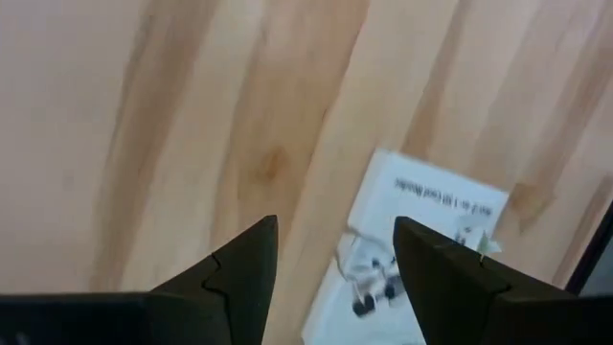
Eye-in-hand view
In this picture, how far from the camera is the point at 222,40? Answer in m. Format: JSON
=> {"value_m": 0.131}
Looking at this photo, is the point at 165,84 farther from the camera than the point at 593,117? Format: JSON
=> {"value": false}
How far away from the viewer does the point at 319,122 sit? Answer in m. Format: JSON
=> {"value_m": 0.154}
Please give distance of the point at 240,259 from the point at 222,40. Answer in m. Format: JSON
=> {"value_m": 0.099}
I want to know how far the point at 402,86 is from the camera. Answer in m. Format: JSON
=> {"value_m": 0.162}
